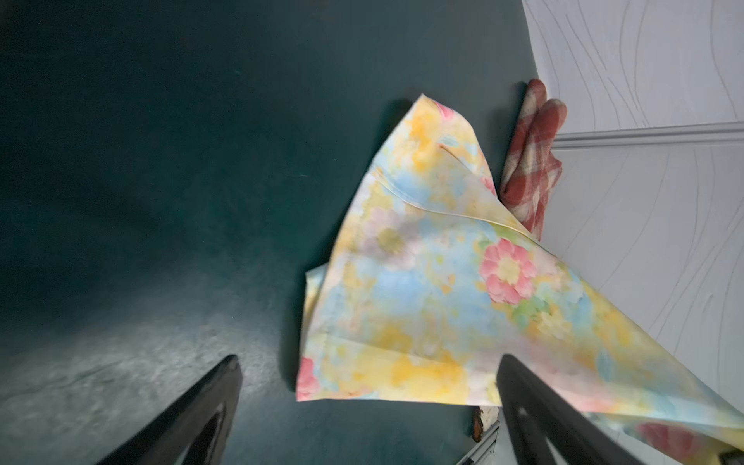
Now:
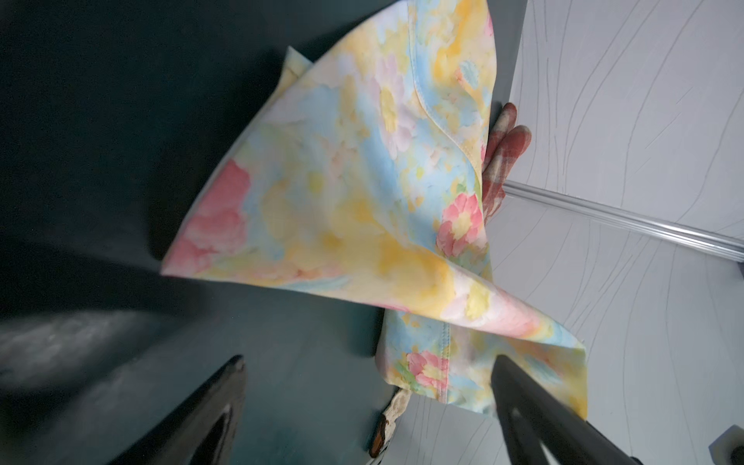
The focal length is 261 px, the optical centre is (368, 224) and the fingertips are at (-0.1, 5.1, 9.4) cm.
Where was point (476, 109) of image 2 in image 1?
[466, 168]
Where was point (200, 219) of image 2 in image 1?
[300, 383]
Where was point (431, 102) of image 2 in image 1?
[424, 198]
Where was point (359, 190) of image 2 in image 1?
[380, 323]
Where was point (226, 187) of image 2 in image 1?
[305, 368]
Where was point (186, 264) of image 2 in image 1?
[303, 398]
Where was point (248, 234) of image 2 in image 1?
[320, 383]
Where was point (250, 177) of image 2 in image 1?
[312, 360]
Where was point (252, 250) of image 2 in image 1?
[324, 389]
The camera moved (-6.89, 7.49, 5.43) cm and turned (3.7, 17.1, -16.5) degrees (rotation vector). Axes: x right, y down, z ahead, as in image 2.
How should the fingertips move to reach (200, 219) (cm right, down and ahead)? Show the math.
Same point in image 1: (300, 383)
Lens distortion: small, but non-square pixels can throw off triangulation
Depth ≈ 7.8 cm
Right of the camera = (x − centre x) × depth ÷ focal length = (200 − 368) × 7.8 ÷ 261 = -5.0 cm
Down from the camera = (y − centre y) × depth ÷ focal length = (219 − 224) × 7.8 ÷ 261 = -0.1 cm
Offset = (right, down, depth) − fingertips = (-5.0, -0.1, 7.8) − (-0.1, 5.1, 9.4) = (-4.9, -5.2, -1.6) cm
If I closed now, would that point be between the fingertips? no
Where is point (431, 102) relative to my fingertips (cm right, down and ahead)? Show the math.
Same point in image 1: (424, 198)
Lens distortion: small
With the camera's turn undone = (424, 198) rotated by (-3.7, -17.1, 16.5) degrees = (349, 221)
Shift in y = 221 − 102 = 119 px
Pixels from centre = 221 − 224 = -3 px
Depth = (focal length × move down − pixels from centre × move ahead) ÷ shift = (261 × 7.49 − (-3) × 5.43) ÷ 119 = (1954.89 − (-16.29)) ÷ 119 = 1971.18 ÷ 119 = 16.6 cm
Right of the camera ≈ 4.0 cm
Down from the camera ≈ -7.3 cm
Offset = (right, down, depth) − fingertips = (4.0, -7.3, 16.6) − (-0.1, 5.1, 9.4) = (4.1, -12.4, 7.2) cm
If I closed now, would that point be between the fingertips? no
